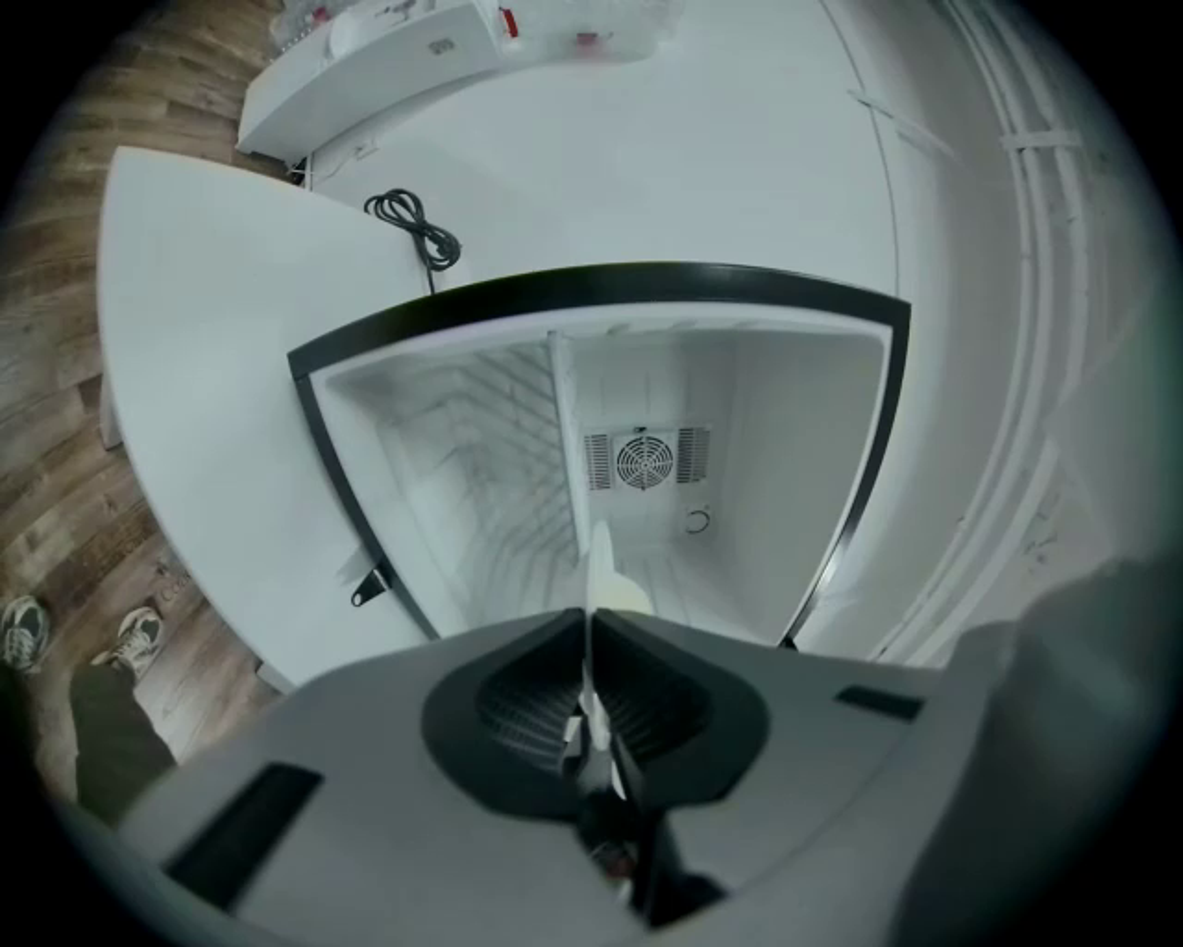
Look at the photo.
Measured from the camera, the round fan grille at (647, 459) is 15.1 in away.
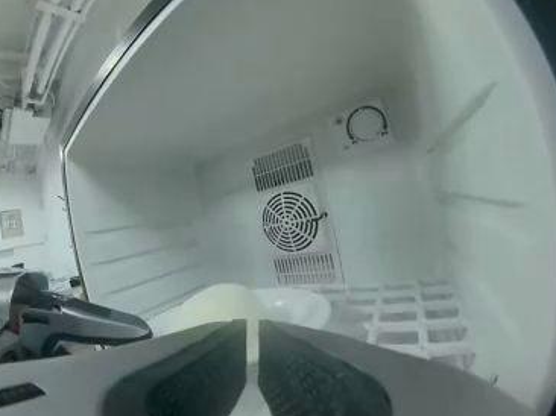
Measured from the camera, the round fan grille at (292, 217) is 11.3 in away.
